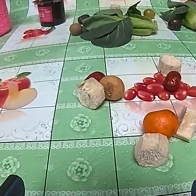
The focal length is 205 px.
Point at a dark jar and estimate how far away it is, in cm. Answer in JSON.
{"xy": [52, 10], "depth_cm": 36.1}
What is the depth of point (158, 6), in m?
0.46
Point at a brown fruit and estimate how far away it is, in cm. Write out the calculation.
Position in the image: (112, 88)
Edge pixels: (108, 75), (118, 100)
Span in the image = sqrt((118 - 108)**2 + (100 - 75)**2) = 27 px
True span ~ 2.7 cm
Depth = focal length * true span / span in the image = 205 * 2.7 / 27 = 20.5 cm
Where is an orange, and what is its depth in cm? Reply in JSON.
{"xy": [160, 123], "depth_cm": 16.4}
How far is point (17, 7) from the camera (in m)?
0.47
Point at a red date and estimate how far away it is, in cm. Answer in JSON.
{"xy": [172, 80], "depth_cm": 22.2}
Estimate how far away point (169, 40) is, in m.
0.32
